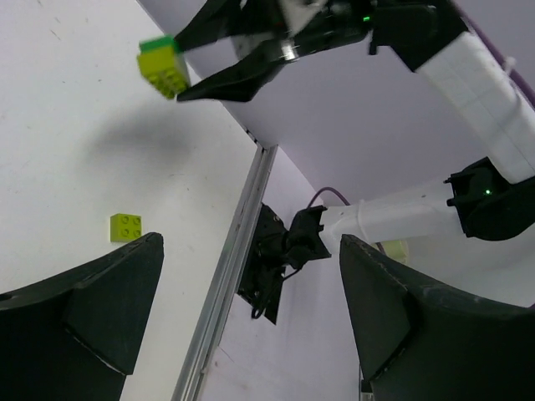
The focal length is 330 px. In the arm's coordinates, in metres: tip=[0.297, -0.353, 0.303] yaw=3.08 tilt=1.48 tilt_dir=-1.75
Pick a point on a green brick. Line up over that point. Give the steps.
Green brick: at (125, 225)
Where the gripper would land: (16, 317)
Error right in the image ≈ 0.071 m
Error up in the image ≈ 0.118 m
Image right, in the arm's axes = (cos(yaw), sin(yaw)) = (cos(3.08), sin(3.08)) = (-0.998, 0.062)
Image up, in the arm's axes = (-sin(yaw), cos(yaw)) = (-0.062, -0.998)
Move = error right × image right + error up × image up = 0.071 × (-0.998, 0.062) + 0.118 × (-0.062, -0.998) = (-0.078, -0.113) m
Target = tip + move = (0.297, -0.353) + (-0.078, -0.113) = (0.219, -0.466) m
Distance to move = √((-0.078)² + (-0.113)²) = 0.137 m
Already lined up (within 0.02 m)? 0.137 ≥ 0.02, so no
